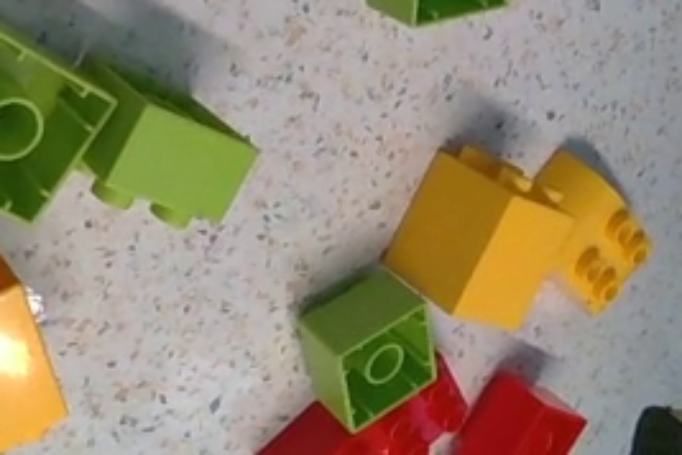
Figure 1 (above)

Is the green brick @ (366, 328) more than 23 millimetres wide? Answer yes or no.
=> yes
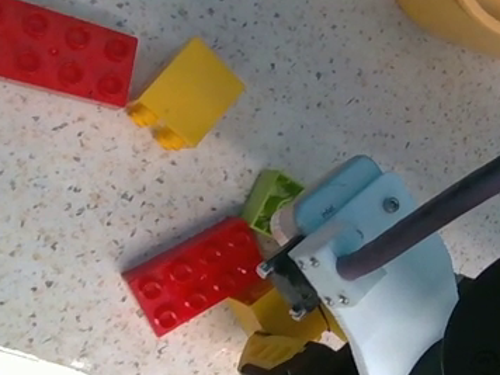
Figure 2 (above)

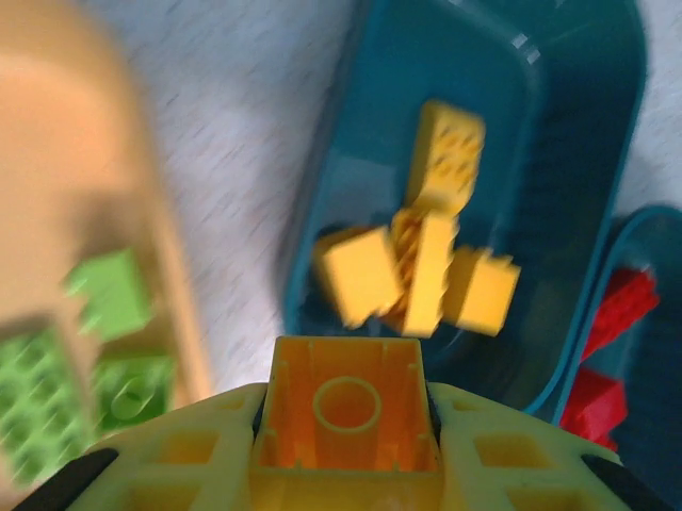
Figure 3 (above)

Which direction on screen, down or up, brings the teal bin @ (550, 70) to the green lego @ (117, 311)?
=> down
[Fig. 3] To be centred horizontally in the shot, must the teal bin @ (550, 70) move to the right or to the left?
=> left
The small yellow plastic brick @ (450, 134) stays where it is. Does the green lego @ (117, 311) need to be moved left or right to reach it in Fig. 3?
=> right
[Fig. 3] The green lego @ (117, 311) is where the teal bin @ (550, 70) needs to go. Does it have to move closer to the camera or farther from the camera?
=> closer
